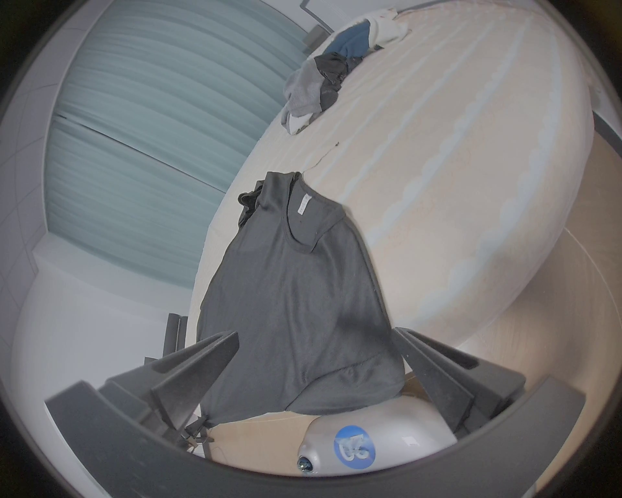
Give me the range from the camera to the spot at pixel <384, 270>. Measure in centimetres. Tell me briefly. That's 13.2 cm.
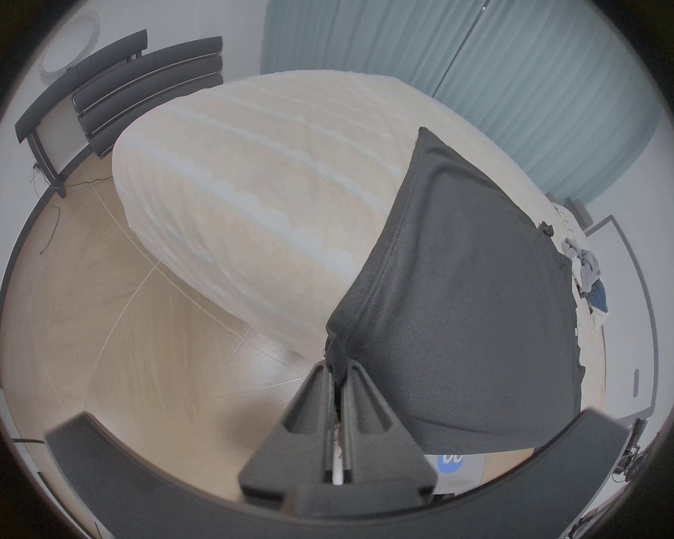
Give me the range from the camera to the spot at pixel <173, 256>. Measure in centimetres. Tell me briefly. That's 20.8 cm.
